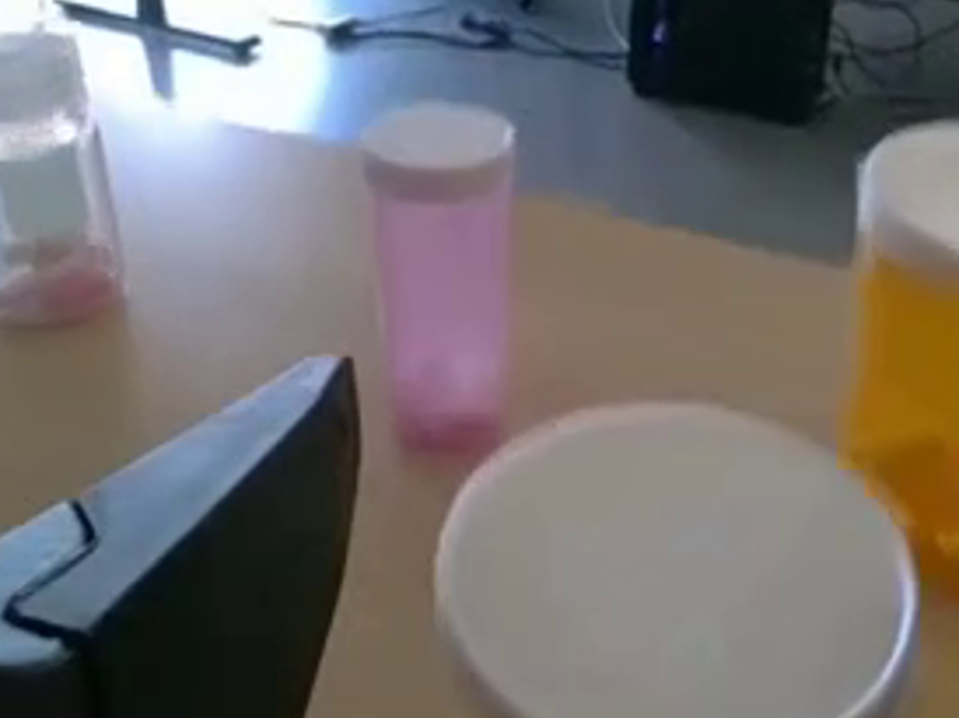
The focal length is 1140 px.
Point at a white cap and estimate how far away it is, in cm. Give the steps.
Position in the image: (670, 572)
Opposite edges: (434, 582), (915, 622)
Apparent size = √((915 − 434)² + (622 − 582)²) = 483 px
Real size ≈ 4.2 cm
Distance from the camera = focal length × real size ÷ apparent size = 1140 × 4.2 ÷ 483 = 9.9 cm
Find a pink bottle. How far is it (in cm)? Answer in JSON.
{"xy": [435, 148], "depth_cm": 19.1}
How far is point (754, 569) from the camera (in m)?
0.102
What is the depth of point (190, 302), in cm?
25.7
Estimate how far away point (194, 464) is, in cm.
7.9
